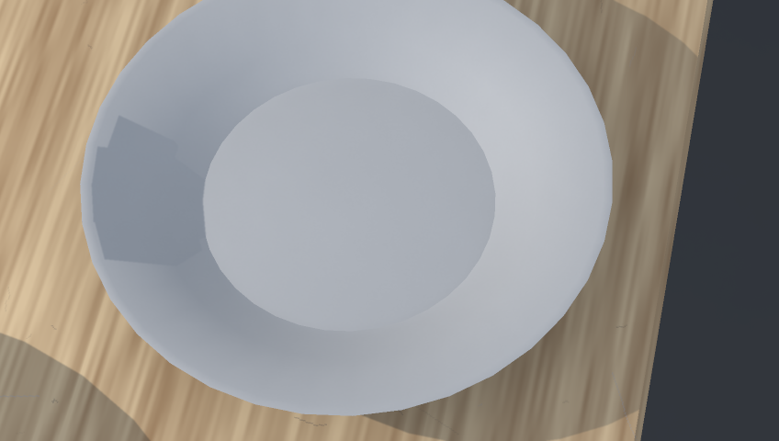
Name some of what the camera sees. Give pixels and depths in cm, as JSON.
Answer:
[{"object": "plate", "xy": [346, 197], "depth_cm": 66.0}]

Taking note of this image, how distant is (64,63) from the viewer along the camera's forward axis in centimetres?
69.5

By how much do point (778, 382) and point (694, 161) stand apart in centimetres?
19.9

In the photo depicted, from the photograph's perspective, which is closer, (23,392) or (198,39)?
(23,392)

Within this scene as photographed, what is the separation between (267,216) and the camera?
0.657m

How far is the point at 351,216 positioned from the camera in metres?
0.656

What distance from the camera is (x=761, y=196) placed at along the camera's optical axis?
1.539m

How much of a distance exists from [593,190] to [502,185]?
0.035 meters

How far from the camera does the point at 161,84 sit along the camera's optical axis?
26.36 inches

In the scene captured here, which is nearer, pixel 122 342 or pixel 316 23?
pixel 122 342

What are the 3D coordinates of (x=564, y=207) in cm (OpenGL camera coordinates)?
(5.7, 0.4, -64.3)

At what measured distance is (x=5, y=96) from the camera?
0.689 m

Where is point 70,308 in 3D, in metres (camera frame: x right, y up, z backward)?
(-0.104, -0.029, -0.646)

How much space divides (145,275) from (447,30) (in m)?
0.137

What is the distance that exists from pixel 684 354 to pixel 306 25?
842 millimetres

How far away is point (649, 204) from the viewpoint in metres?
0.660

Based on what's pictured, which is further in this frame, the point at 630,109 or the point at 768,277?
the point at 768,277

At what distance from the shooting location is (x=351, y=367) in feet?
2.031
